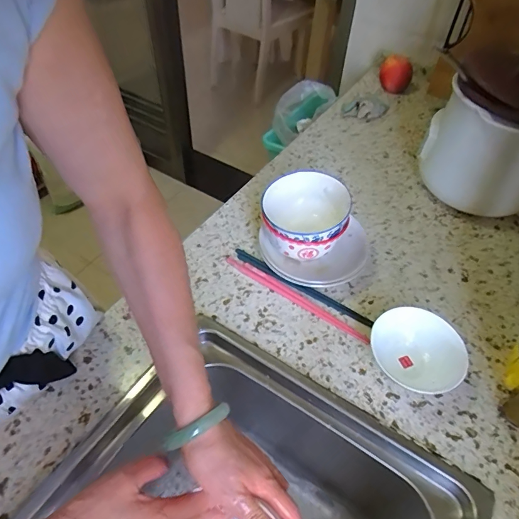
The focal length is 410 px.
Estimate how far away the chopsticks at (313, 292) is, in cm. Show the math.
Edges: (235, 251), (372, 326)
Physical span ≈ 23.0 cm
Apparent span = √((372 − 235)² + (326 − 251)²) = 156 px
Distance from the camera = focal length × physical span / apparent span = 410 × 23.0 / 156 = 60.4 cm
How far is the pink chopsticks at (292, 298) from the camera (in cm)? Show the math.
Edges: (226, 257), (369, 339)
Physical span ≈ 23.9 cm
Apparent span = √((369 − 226)² + (339 − 257)²) = 165 px
Distance from the camera = focal length × physical span / apparent span = 410 × 23.9 / 165 = 59.4 cm
